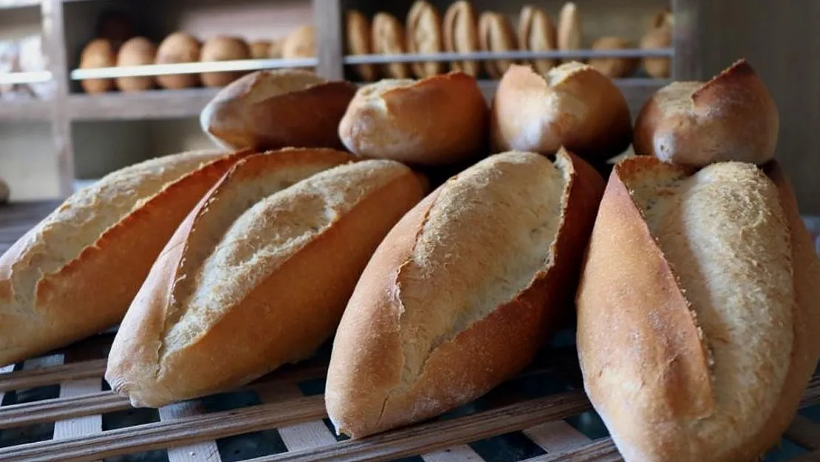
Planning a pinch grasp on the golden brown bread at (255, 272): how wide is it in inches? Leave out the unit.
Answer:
4.8
